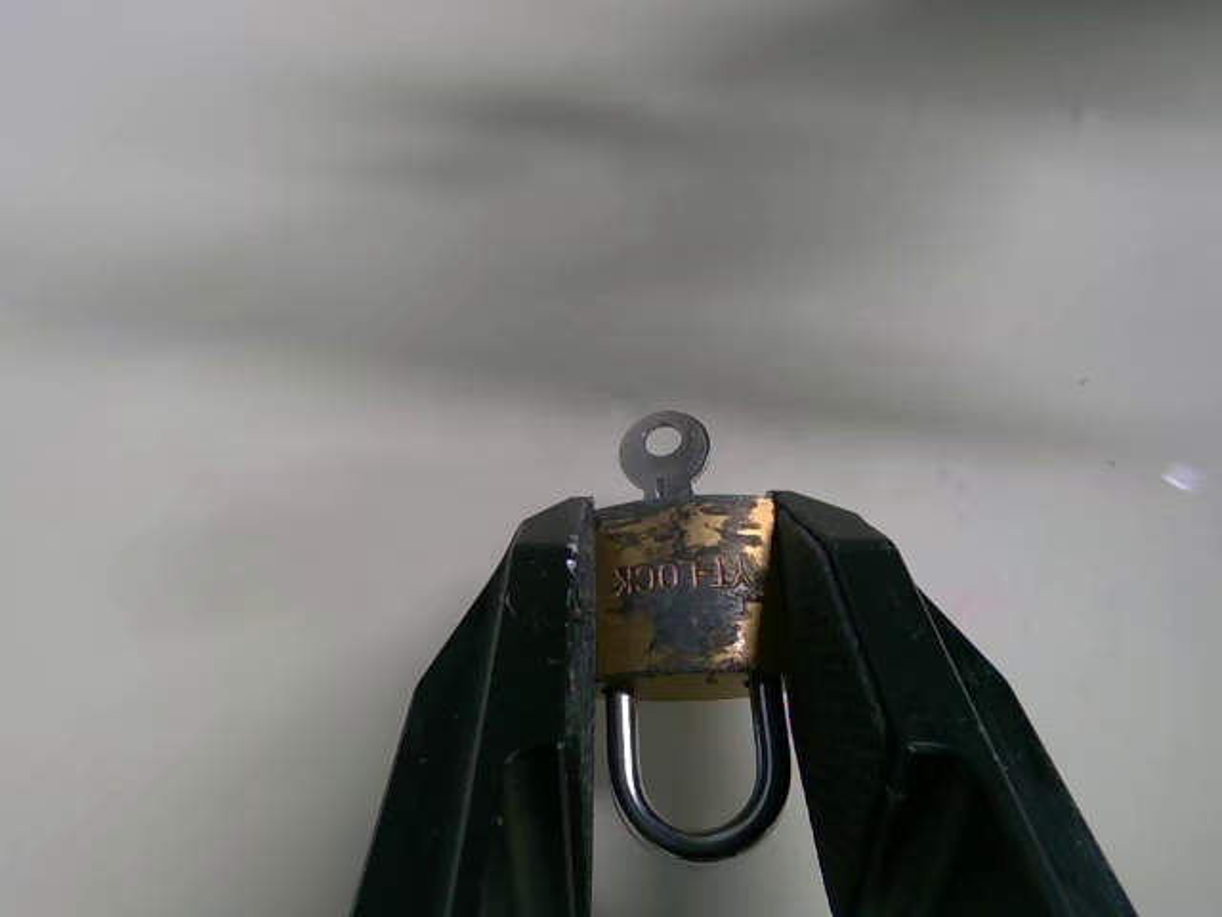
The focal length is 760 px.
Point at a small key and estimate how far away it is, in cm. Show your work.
Location: (663, 453)
Opposite edges: (619, 455), (707, 455)
Size in pixels = 707 - 619 = 88 px
Real size ≈ 1.2 cm
Depth = focal length · real size / size in pixels = 760 · 1.2 / 88 = 10.4 cm
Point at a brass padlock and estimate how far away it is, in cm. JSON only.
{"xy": [684, 618], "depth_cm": 8.3}
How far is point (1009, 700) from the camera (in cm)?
6.2
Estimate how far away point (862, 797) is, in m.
0.063
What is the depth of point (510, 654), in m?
0.066
